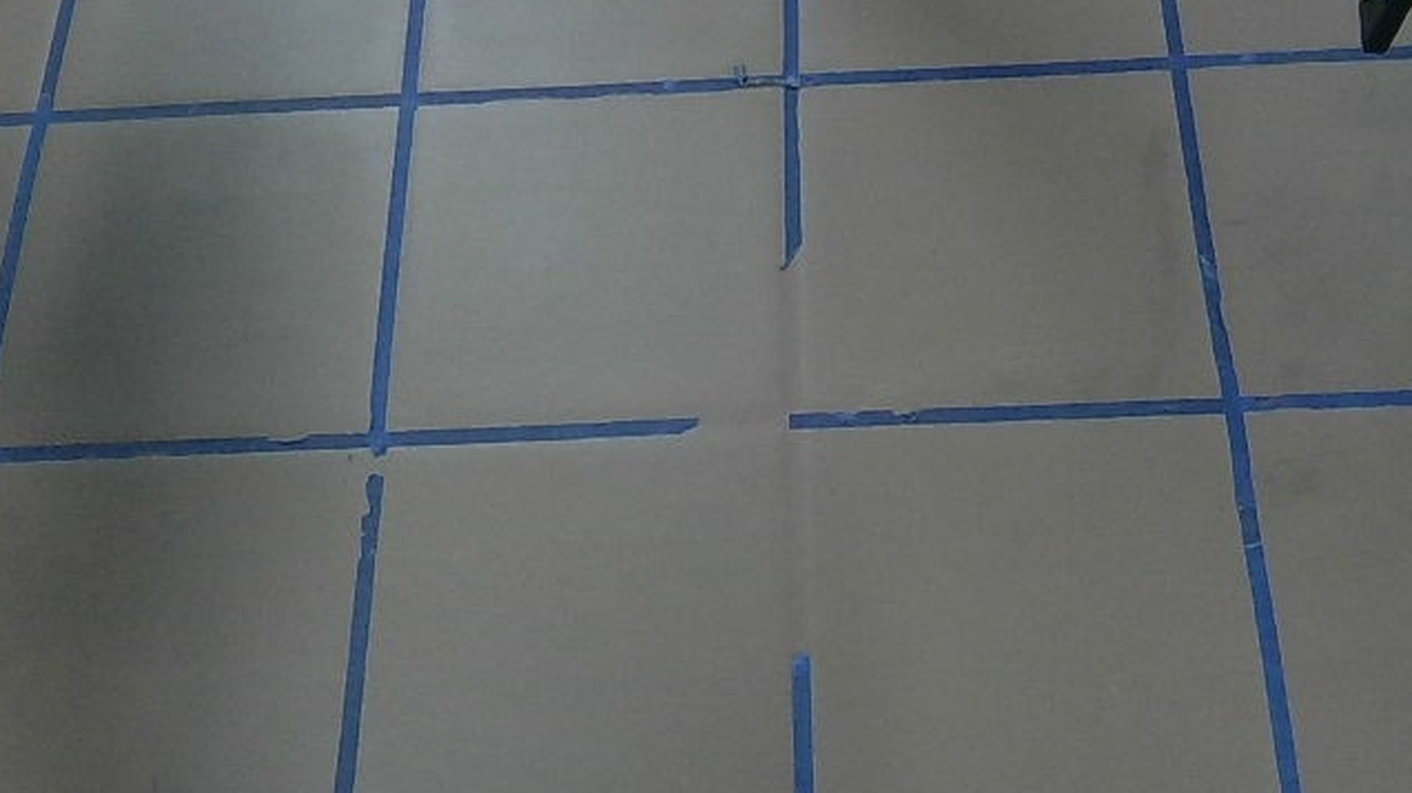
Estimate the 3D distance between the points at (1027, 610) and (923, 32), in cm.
39.0
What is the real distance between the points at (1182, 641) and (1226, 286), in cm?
21.9
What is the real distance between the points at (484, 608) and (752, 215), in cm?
28.8
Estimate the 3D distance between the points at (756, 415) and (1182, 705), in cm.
28.2
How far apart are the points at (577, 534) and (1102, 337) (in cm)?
32.3
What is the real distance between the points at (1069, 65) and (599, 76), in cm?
29.8
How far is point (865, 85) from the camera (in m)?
0.98
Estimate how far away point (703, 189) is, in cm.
95.3
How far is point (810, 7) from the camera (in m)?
1.00
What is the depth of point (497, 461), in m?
0.88
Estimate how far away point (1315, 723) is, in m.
0.80
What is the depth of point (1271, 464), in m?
0.86
